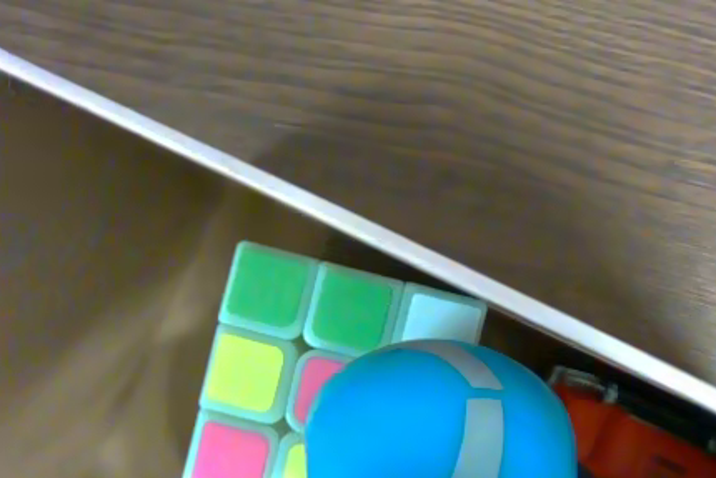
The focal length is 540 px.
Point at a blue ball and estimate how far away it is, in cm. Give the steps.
Pixel: (440, 442)
Edge pixels: (308, 469), (575, 469)
Size in pixels = 575 - 308 = 267 px
Actual size ≈ 3.8 cm
Distance from the camera = focal length × actual size / size in pixels = 540 × 3.8 / 267 = 7.7 cm
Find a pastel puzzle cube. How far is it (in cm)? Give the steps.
Pixel: (252, 358)
Edge pixels: (239, 417), (258, 334)
Size in pixels = √((258 - 239)² + (417 - 334)²) = 85 px
Actual size ≈ 1.9 cm
Distance from the camera = focal length × actual size / size in pixels = 540 × 1.9 / 85 = 12.1 cm
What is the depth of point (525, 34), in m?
0.176
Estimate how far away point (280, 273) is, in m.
0.123
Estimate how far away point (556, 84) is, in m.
0.175
